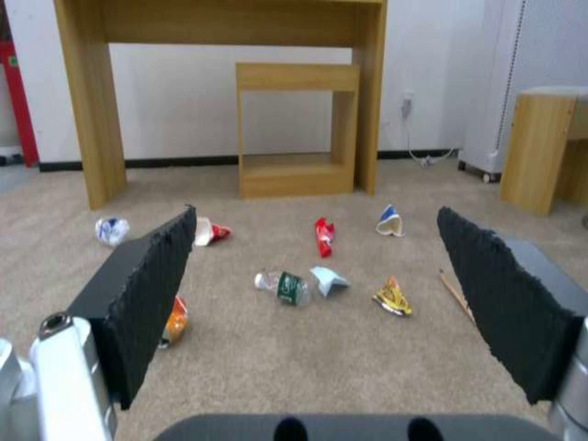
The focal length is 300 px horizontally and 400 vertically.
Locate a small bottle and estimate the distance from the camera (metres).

(285, 288), 0.78 m

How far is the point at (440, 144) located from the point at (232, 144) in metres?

1.57 m

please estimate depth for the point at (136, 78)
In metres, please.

1.82 m

